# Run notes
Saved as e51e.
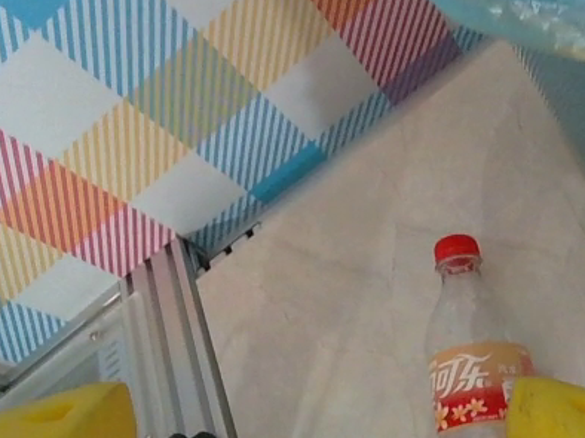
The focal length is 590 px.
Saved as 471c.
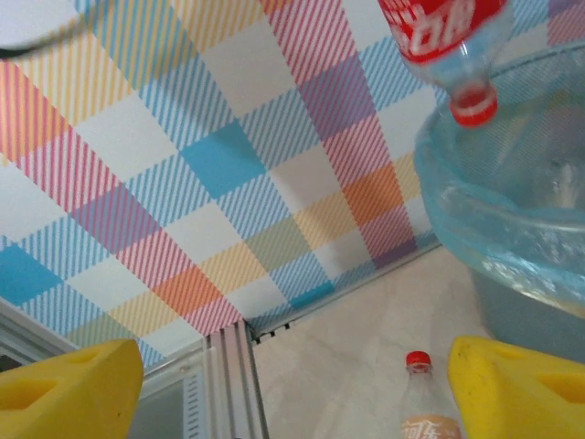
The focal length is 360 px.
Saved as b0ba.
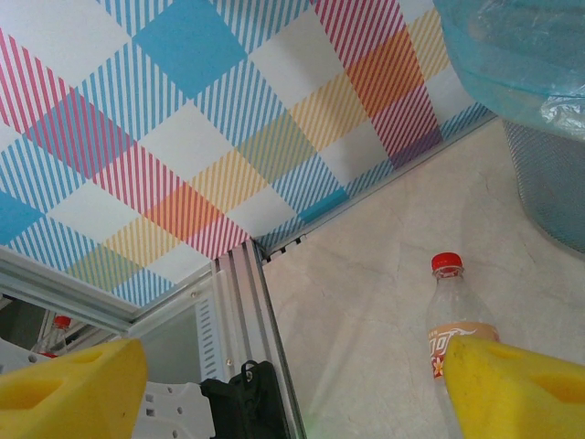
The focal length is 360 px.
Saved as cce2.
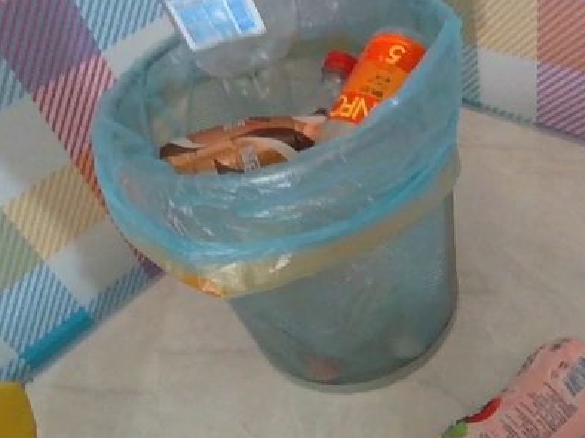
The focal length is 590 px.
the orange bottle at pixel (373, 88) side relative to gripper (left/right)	right
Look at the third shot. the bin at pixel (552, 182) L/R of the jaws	right
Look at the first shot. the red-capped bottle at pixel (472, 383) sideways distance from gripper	right by 9 centimetres
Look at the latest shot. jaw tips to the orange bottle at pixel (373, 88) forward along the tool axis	32 centimetres
